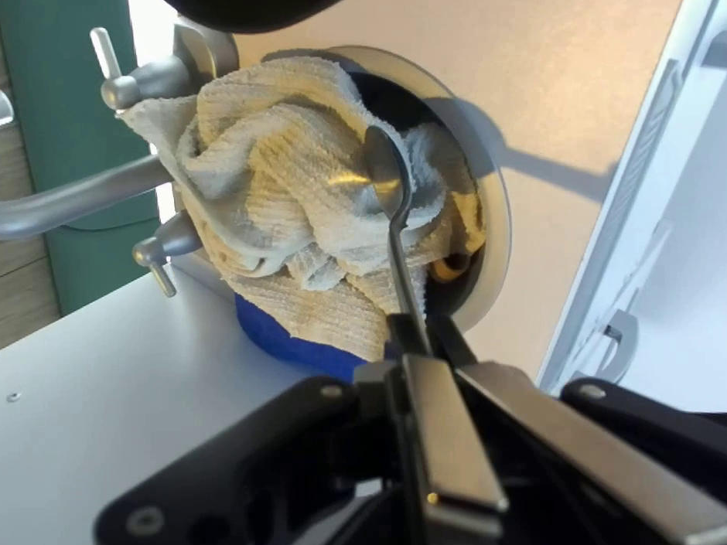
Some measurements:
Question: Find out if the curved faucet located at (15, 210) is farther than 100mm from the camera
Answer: Yes.

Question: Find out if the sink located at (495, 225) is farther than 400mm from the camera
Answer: No.

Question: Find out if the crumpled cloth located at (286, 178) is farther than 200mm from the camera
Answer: Yes.

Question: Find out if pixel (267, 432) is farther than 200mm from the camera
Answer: No.

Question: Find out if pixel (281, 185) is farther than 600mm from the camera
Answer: No.

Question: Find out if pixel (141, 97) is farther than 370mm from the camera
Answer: No.

